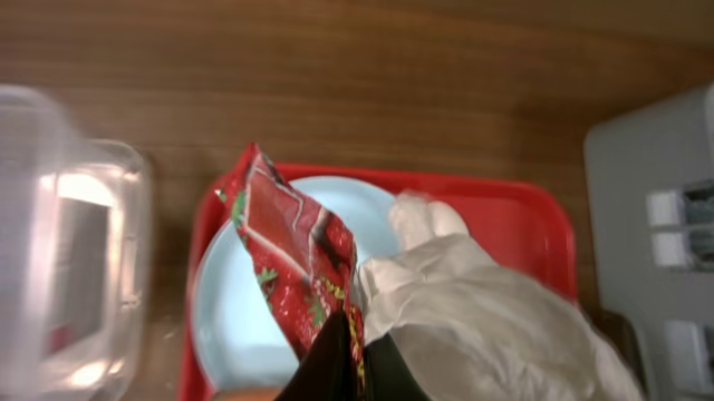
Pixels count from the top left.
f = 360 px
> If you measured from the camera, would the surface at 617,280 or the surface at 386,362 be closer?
The surface at 386,362
